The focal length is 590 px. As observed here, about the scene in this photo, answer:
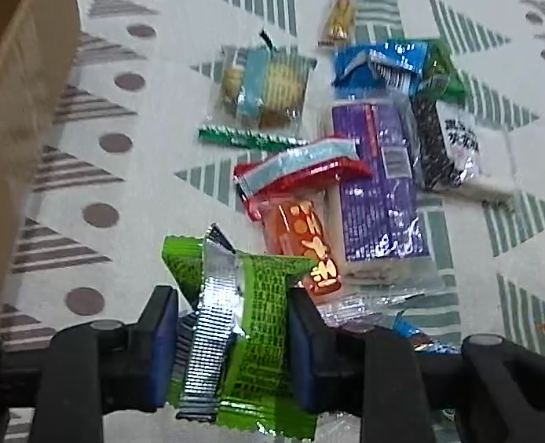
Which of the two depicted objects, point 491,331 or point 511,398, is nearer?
point 511,398

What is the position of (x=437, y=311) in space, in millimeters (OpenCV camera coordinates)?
(87, 48, 298)

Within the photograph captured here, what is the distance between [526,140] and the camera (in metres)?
0.385

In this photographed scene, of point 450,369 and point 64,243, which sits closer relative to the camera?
point 450,369

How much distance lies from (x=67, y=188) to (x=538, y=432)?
10.40 inches

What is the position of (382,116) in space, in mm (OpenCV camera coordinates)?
(65, -60, 333)

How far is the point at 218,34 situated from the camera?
373 mm

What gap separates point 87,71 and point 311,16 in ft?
0.567

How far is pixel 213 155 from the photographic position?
0.321 meters

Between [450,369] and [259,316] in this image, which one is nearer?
[450,369]

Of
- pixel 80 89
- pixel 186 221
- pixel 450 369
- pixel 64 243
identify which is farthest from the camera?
pixel 80 89

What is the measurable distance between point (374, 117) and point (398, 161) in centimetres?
3.3

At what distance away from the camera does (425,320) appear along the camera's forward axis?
0.965 feet

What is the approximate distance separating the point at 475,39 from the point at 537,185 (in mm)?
139

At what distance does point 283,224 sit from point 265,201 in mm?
20

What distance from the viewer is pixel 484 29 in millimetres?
442

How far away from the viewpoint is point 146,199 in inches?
11.67

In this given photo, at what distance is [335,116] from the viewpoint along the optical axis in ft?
1.106

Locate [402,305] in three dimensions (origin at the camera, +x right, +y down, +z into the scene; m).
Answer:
(0.067, 0.044, 0.295)

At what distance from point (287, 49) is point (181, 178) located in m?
0.132

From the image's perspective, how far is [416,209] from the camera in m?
0.300

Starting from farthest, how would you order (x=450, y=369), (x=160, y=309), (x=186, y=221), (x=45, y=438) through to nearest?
(x=186, y=221) → (x=160, y=309) → (x=450, y=369) → (x=45, y=438)

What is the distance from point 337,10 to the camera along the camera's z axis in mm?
398
